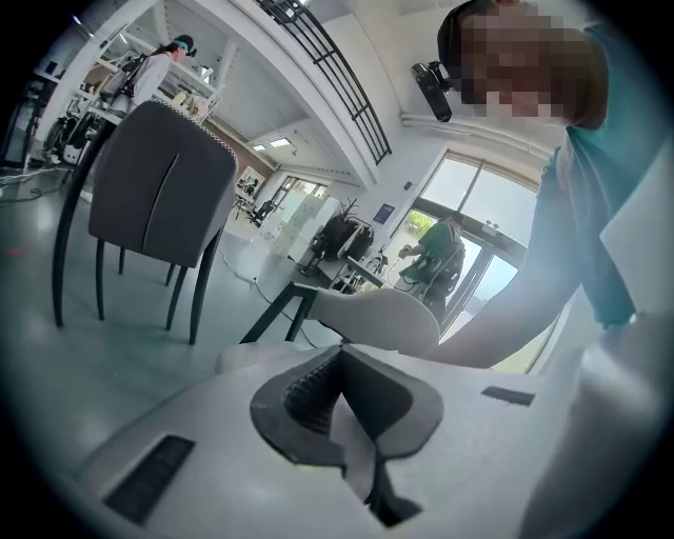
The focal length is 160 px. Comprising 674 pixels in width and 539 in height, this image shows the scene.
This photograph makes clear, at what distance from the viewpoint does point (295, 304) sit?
167.3cm

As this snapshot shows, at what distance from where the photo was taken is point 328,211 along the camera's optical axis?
3474 mm

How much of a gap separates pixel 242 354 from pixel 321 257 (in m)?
2.631

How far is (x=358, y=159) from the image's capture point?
2.928 m

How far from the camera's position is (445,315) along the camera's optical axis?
7.814 ft

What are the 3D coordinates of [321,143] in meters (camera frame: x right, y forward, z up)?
(-0.391, 3.230, 2.931)

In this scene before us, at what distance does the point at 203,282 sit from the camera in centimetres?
53.4

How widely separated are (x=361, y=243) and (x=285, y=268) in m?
1.455

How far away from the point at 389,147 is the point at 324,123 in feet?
6.923

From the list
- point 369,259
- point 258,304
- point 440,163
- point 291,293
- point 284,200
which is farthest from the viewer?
point 284,200

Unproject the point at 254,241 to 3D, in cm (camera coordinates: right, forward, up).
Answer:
(-171.7, 303.7, 52.4)

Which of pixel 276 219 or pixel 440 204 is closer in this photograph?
pixel 440 204

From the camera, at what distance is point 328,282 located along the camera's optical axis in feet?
10.594

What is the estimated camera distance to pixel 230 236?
2.240 meters

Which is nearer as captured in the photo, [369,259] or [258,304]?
[258,304]

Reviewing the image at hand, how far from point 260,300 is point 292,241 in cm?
261.7

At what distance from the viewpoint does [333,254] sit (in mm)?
3067
